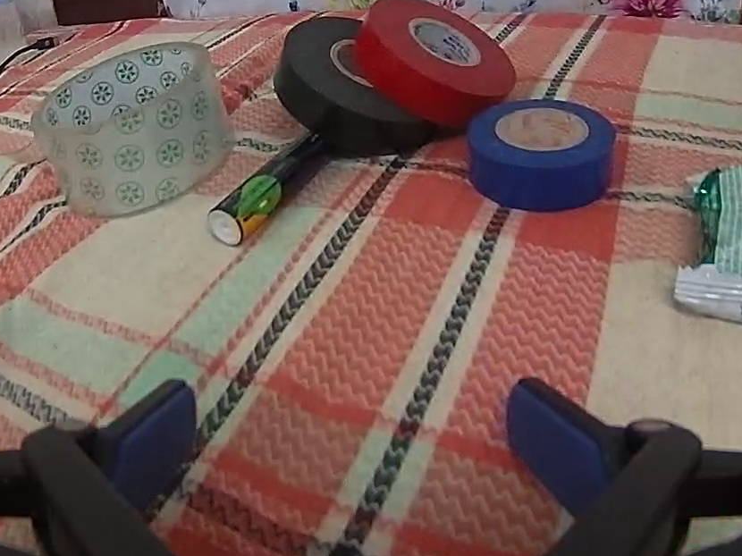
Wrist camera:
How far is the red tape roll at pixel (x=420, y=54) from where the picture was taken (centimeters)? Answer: About 26.2cm.
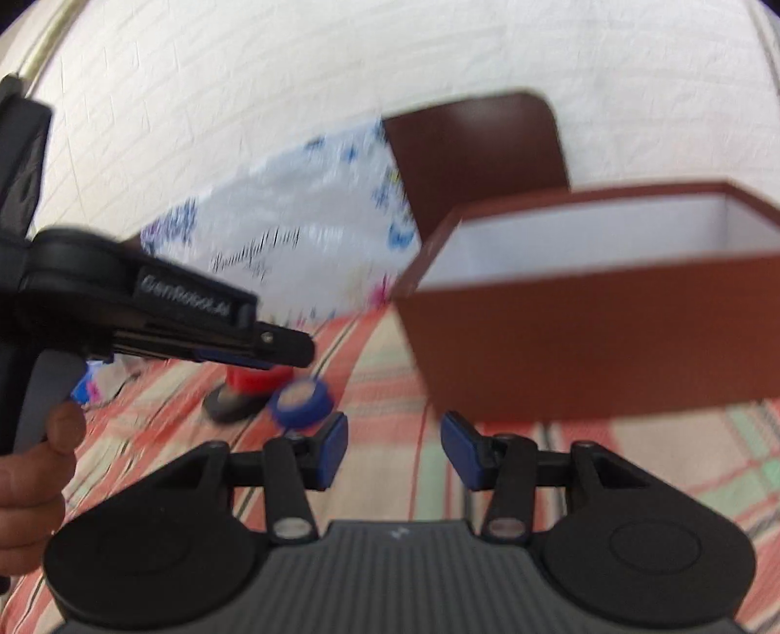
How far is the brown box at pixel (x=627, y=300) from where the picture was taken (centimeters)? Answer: About 13.6cm.
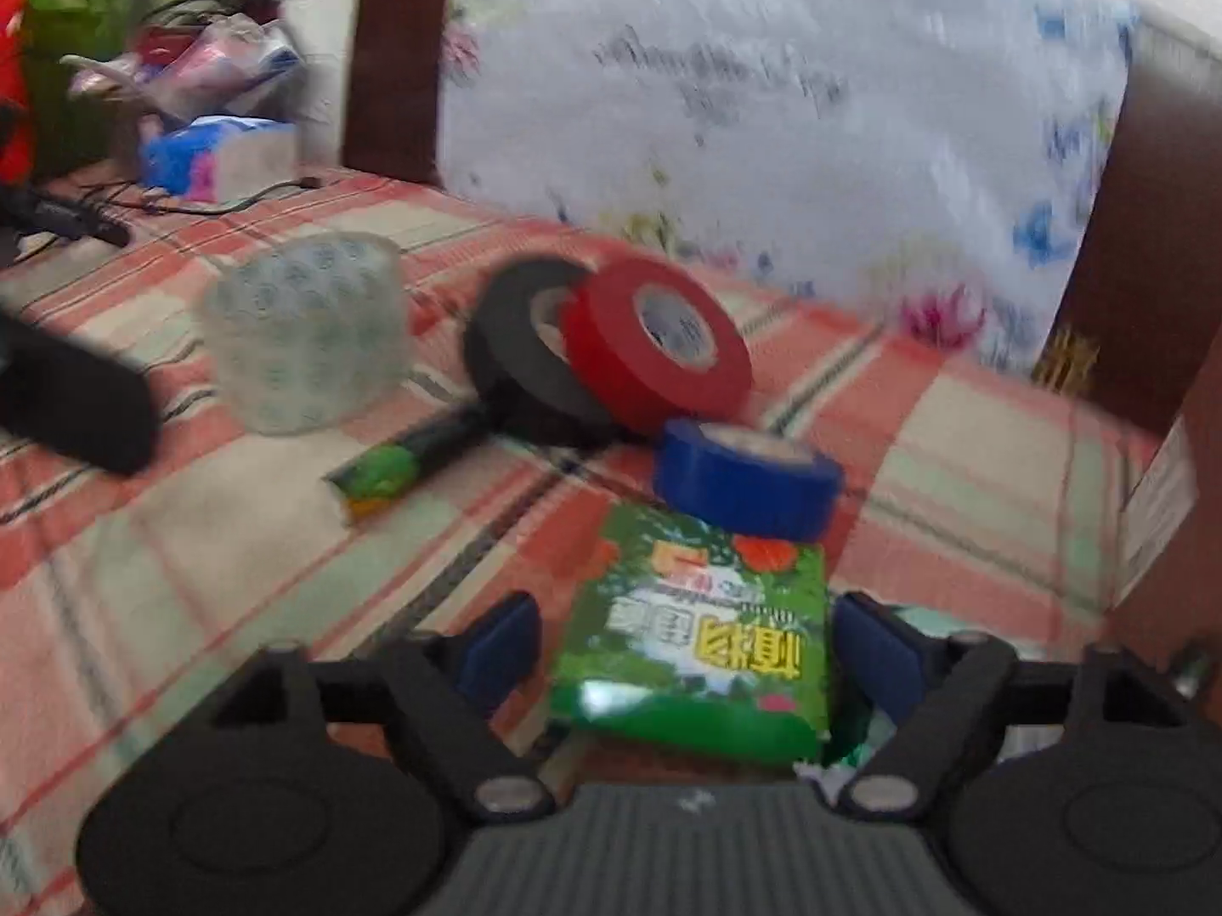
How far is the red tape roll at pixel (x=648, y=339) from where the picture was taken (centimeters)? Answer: About 20.3cm.
